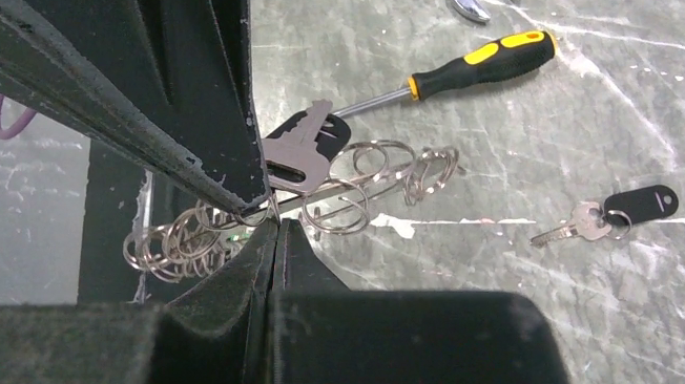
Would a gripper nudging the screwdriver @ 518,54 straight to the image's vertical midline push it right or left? left
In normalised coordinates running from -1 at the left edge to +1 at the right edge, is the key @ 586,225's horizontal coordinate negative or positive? positive
